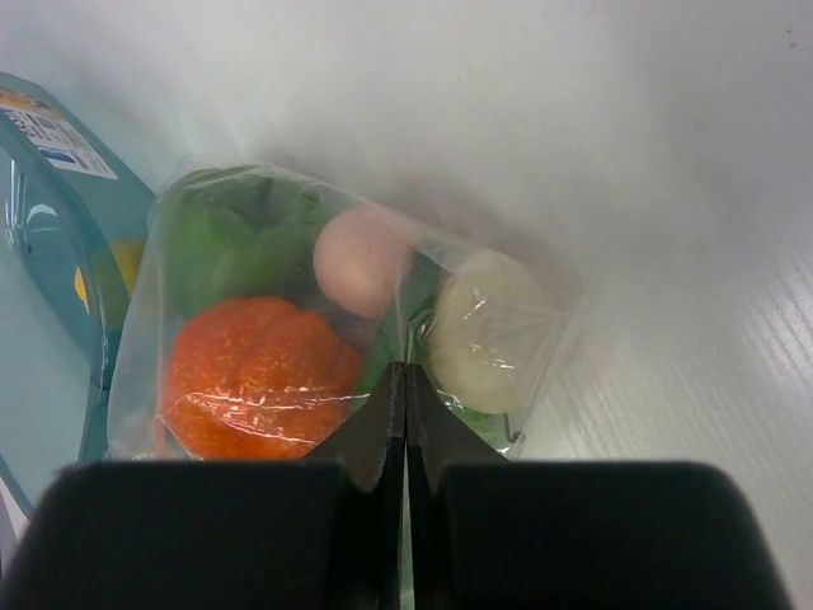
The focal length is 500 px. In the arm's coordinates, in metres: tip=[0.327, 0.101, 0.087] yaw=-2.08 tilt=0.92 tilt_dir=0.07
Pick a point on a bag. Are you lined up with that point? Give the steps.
Bag: at (283, 286)
Where the gripper would land if lowered vertically: (439, 362)
Error right in the image ≈ -0.059 m
Error up in the image ≈ 0.023 m
Image right, in the arm's axes = (cos(yaw), sin(yaw)) = (cos(-2.08), sin(-2.08)) = (-0.487, -0.873)
Image up, in the arm's axes = (-sin(yaw), cos(yaw)) = (0.873, -0.487)
Move = error right · image right + error up · image up = -0.059 · (-0.487, -0.873) + 0.023 · (0.873, -0.487) = (0.049, 0.040) m
Goal = tip + move = (0.327, 0.101) + (0.049, 0.040) = (0.376, 0.141) m
Length of the move = √(0.049² + 0.040²) = 0.063 m
Lined up (within 0.02 m)? 0.063 ≥ 0.02, so no
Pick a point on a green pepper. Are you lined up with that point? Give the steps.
Green pepper: at (238, 229)
Where the gripper would land if lowered vertically: (439, 362)
Error right in the image ≈ -0.083 m
Error up in the image ≈ 0.044 m
Image right, in the arm's axes = (cos(yaw), sin(yaw)) = (cos(-2.08), sin(-2.08)) = (-0.487, -0.873)
Image up, in the arm's axes = (-sin(yaw), cos(yaw)) = (0.873, -0.487)
Move = error right · image right + error up · image up = -0.083 · (-0.487, -0.873) + 0.044 · (0.873, -0.487) = (0.079, 0.051) m
Goal = tip + move = (0.327, 0.101) + (0.079, 0.051) = (0.406, 0.152) m
Length of the move = √(0.079² + 0.051²) = 0.094 m
Lined up (within 0.02 m)? 0.094 ≥ 0.02, so no
